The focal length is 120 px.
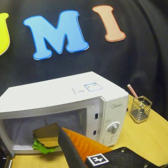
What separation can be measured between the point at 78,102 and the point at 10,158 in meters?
0.326

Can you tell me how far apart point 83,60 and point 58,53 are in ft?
0.520

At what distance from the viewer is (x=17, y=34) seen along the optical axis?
0.599 m

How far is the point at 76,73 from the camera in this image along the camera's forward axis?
2.462ft

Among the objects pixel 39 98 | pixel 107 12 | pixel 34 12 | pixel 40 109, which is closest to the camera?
pixel 40 109

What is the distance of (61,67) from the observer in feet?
2.361

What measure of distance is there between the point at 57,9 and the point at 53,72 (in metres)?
0.457

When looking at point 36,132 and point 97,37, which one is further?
point 97,37

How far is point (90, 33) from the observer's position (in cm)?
72.3

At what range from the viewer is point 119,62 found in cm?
79.9

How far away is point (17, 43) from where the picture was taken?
0.610 m

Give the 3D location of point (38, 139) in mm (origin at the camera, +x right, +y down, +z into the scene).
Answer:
(-119, 195, 323)

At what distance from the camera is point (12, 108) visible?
0.268 meters

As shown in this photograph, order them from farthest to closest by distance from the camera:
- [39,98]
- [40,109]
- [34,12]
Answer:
[34,12] → [39,98] → [40,109]

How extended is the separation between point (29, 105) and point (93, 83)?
0.722 feet

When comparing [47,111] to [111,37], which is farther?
[111,37]

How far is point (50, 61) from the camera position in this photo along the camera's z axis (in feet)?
2.270

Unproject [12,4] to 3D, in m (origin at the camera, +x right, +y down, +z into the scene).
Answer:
(-0.380, -0.608, 0.543)

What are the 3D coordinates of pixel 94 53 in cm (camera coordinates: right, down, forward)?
(7.8, -20.9, 75.5)

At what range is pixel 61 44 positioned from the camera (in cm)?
68.8

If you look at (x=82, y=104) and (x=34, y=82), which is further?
(x=34, y=82)

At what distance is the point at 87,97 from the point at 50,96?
0.347 ft

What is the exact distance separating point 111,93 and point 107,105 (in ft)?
0.124
